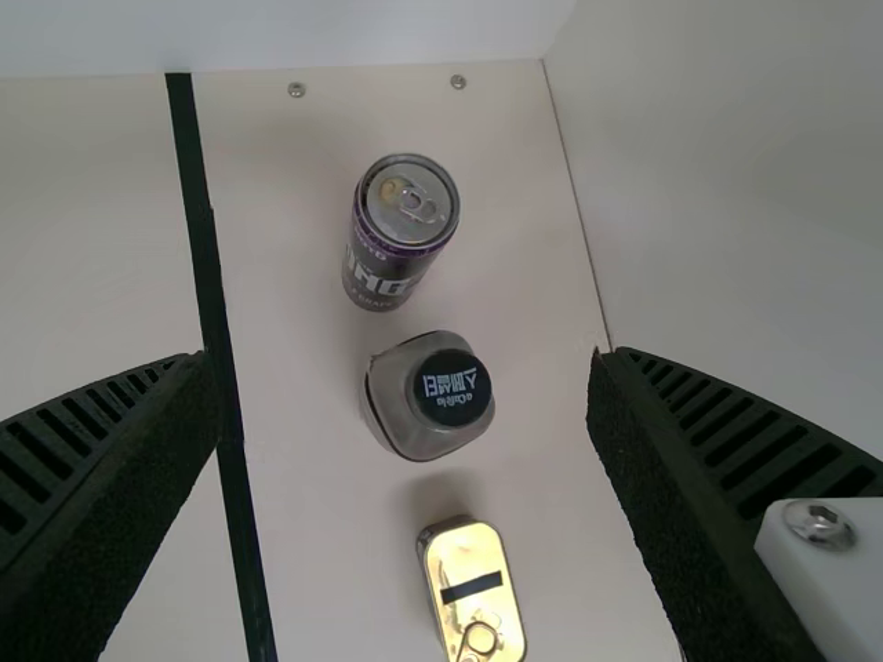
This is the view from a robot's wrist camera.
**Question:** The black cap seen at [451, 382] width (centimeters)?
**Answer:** roughly 3.8 cm

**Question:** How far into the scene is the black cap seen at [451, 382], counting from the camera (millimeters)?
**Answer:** roughly 259 mm

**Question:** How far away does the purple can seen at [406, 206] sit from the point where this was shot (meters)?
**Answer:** roughly 0.285 m

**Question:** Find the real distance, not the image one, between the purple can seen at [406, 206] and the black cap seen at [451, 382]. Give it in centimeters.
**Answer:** roughly 9.7 cm

